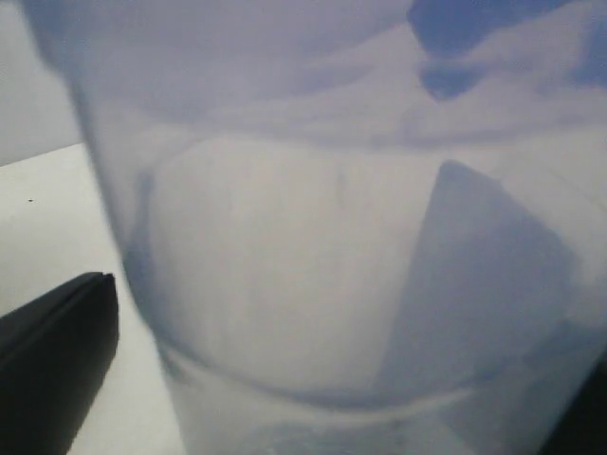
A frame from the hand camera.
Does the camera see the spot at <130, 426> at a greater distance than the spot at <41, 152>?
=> No.
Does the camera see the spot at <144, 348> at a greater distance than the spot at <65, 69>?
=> No.
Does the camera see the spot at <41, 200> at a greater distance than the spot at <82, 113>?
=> No.
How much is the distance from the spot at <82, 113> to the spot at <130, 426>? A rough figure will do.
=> That's roughly 25 cm.
